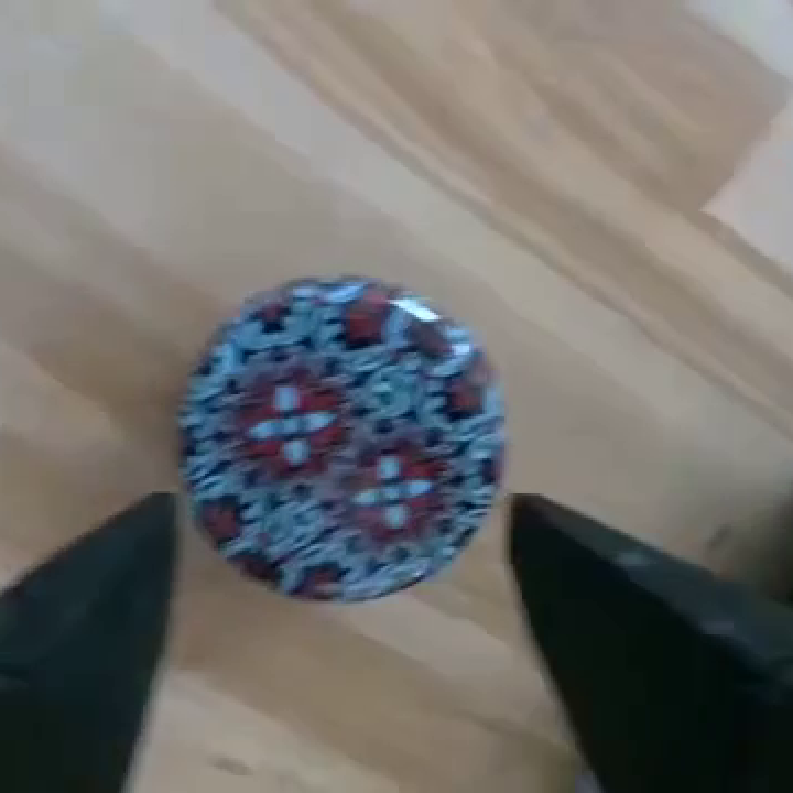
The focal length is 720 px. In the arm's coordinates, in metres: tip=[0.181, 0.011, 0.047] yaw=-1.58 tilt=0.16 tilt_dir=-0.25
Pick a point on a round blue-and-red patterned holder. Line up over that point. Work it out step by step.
Round blue-and-red patterned holder: pixel (342, 437)
Spot straight below the gripper: (355, 507)
Gap right in the image ≈ -0.002 m
Gap up in the image ≈ 0.012 m
Image right, in the arm's axes = (cos(yaw), sin(yaw)) = (cos(-1.58), sin(-1.58)) = (-0.009, -1.000)
Image up, in the arm's axes = (-sin(yaw), cos(yaw)) = (1.000, -0.009)
Move = gap right × image right + gap up × image up = -0.002 × (-0.009, -1.000) + 0.012 × (1.000, -0.009) = (0.012, 0.002) m
Target = tip + move = (0.181, 0.011) + (0.012, 0.002) = (0.193, 0.013) m
Length of the move = √(0.012² + 0.002²) = 0.012 m
Already lined up (within 0.02 m)? 0.012 < 0.02, so yes
